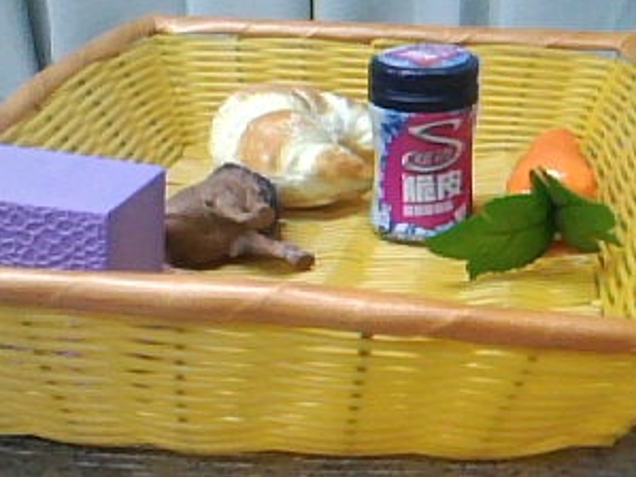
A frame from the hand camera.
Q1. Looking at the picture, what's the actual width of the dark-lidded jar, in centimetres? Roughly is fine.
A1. 4 centimeters

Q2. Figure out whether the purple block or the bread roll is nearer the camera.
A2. The purple block

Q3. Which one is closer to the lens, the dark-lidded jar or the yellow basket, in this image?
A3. The yellow basket

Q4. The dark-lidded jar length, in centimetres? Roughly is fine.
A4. 8 centimeters

